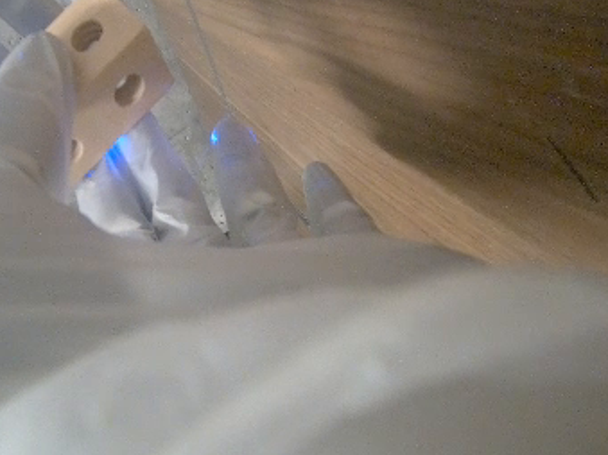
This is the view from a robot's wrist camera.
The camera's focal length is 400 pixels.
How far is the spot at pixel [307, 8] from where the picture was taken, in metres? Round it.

0.22 m

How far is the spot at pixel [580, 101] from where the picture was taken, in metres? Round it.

0.13 m

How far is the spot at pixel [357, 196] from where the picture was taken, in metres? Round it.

0.29 m

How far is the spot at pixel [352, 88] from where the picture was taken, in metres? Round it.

0.22 m

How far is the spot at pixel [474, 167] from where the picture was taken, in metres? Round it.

0.18 m

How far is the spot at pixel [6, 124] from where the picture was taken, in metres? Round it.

0.07 m

